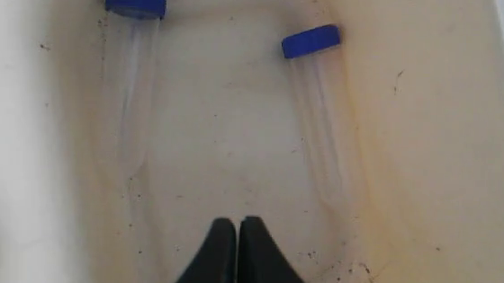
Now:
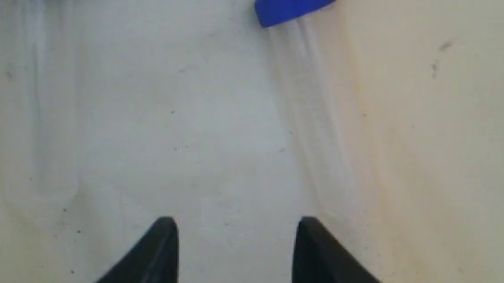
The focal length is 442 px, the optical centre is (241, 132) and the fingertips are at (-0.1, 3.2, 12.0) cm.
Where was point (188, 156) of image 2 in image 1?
[222, 149]
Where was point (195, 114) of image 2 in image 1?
[231, 119]
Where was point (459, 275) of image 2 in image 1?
[412, 242]
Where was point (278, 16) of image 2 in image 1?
[297, 52]
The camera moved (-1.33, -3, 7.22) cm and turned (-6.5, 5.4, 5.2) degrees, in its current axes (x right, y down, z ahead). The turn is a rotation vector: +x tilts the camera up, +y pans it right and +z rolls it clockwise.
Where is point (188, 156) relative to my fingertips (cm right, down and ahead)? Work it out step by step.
Same point in image 1: (222, 149)
Lens distortion: small
Without the rotation = (222, 149) rotated by (6.5, -5.4, -5.2) degrees = (179, 102)
Parallax in y = 102 − 156 = -54 px
Pixels from centre = 102 − 132 = -30 px
Depth = (focal length × move down − pixels from centre × move ahead) ÷ parallax = (442 × (-3) − (-30) × 7.22) ÷ (-54) = (-1326 − (-216.6)) ÷ (-54) = -1109.4 ÷ (-54) = 20.5 cm
Right of the camera = (x − centre x) × depth ÷ focal length = (188 − 241) × 20.5 ÷ 442 = -2.5 cm
Down from the camera = (y − centre y) × depth ÷ focal length = (156 − 132) × 20.5 ÷ 442 = 1.1 cm
From the fingertips = (right, down, depth) − fingertips = (-2.5, 1.1, 20.5) − (-0.1, 3.2, 12.0) = (-2.4, -2.1, 8.5) cm
Would the fingertips close on that exact spot? no
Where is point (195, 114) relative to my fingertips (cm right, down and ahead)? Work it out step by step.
Same point in image 1: (231, 119)
Lens distortion: small
Without the rotation = (231, 119) rotated by (6.5, -5.4, -5.2) degrees = (185, 71)
Parallax in y = 71 − 114 = -43 px
Pixels from centre = 71 − 132 = -61 px
Depth = (focal length × move down − pixels from centre × move ahead) ÷ parallax = (442 × (-3) − (-61) × 7.22) ÷ (-43) = (-1326 − (-440.42)) ÷ (-43) = -885.58 ÷ (-43) = 20.6 cm
Right of the camera = (x − centre x) × depth ÷ focal length = (195 − 241) × 20.6 ÷ 442 = -2.1 cm
Down from the camera = (y − centre y) × depth ÷ focal length = (114 − 132) × 20.6 ÷ 442 = -0.8 cm
From the fingertips = (right, down, depth) − fingertips = (-2.1, -0.8, 20.6) − (-0.1, 3.2, 12.0) = (-2.0, -4.0, 8.6) cm
Would the fingertips close on that exact spot? no
